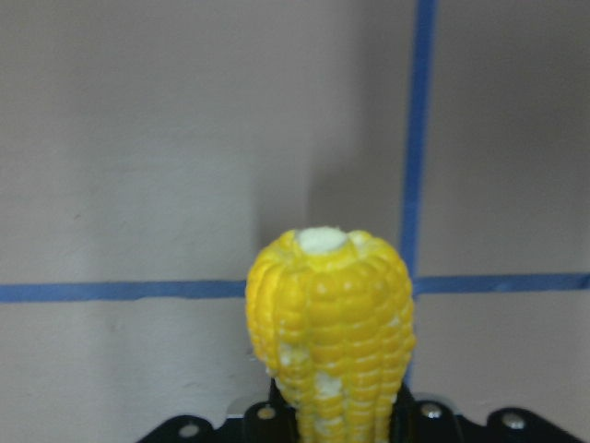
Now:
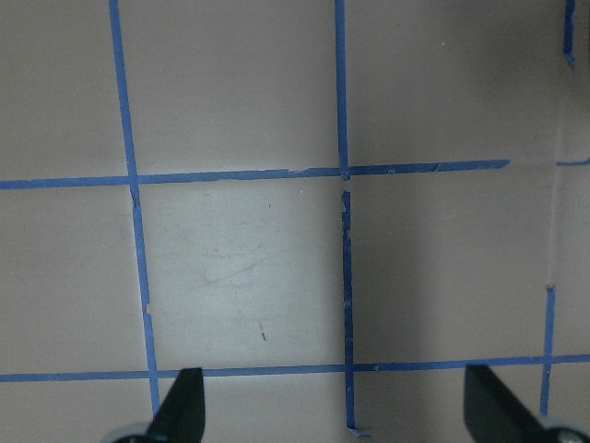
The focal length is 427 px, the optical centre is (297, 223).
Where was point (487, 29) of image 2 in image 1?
out of view
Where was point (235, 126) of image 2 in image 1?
[182, 188]
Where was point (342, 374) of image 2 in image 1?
out of view
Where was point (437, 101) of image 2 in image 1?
out of view
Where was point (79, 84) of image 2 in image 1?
out of view
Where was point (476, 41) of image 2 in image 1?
out of view
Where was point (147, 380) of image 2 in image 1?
out of view
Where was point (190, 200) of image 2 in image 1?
[85, 334]
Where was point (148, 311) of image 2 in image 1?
out of view
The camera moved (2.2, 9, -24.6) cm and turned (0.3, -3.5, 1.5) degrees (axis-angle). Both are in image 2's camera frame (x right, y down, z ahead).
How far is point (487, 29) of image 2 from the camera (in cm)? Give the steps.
Match in image 1: out of view, so can't triangulate
Estimated depth ~ 45.1 cm
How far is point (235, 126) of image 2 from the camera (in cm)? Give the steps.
Match in image 1: (182, 188)
Lens distortion: small
Corrected for the turn = (182, 188) rotated by (-0.3, 3.5, -1.5) degrees = (209, 193)
Disparity in y = 193 - 126 = 67 px
Pixels from centre = 193 - 223 = -30 px
Depth = (focal length * move down - pixels from centre * move ahead) / disparity = (427 * 9 - (-30) * (-24.6)) / 67 = (3843 - 738) / 67 = 3105 / 67 = 46.3 cm
